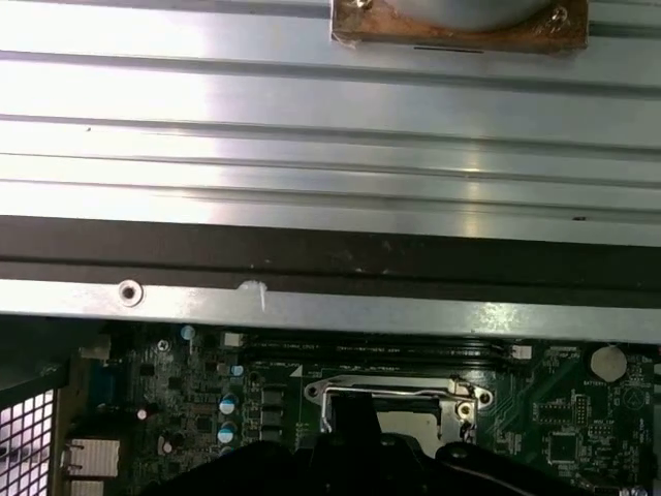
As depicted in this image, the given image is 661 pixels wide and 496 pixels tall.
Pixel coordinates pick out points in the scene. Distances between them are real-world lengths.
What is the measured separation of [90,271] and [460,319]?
0.228ft

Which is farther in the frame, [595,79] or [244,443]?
[595,79]

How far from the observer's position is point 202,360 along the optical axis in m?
0.22

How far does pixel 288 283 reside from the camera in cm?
7.6

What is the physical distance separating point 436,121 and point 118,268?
22.7 cm

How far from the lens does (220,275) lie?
0.08 metres

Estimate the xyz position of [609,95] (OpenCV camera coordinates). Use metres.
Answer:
(0.180, -0.100, 0.259)

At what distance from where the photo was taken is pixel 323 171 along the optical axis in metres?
0.26

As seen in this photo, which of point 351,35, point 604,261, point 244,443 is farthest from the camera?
point 351,35

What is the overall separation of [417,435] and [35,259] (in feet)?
0.64

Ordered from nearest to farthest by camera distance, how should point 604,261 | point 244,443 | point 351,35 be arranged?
point 604,261 < point 244,443 < point 351,35

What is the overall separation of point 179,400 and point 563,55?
31.1 centimetres

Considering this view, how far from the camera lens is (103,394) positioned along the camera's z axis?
0.697 feet

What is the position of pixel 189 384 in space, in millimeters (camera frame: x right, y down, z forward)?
(-75, 72, 221)

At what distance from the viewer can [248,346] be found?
0.710 feet

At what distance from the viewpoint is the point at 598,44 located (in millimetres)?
259

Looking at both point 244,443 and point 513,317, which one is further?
point 244,443

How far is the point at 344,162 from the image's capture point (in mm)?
258

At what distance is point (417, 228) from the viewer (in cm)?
25.8

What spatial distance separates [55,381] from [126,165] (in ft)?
0.44

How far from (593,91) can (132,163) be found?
0.29 m

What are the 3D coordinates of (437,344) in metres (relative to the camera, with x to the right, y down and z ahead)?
(0.059, 0.050, 0.223)

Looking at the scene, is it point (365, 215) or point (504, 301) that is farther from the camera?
point (365, 215)
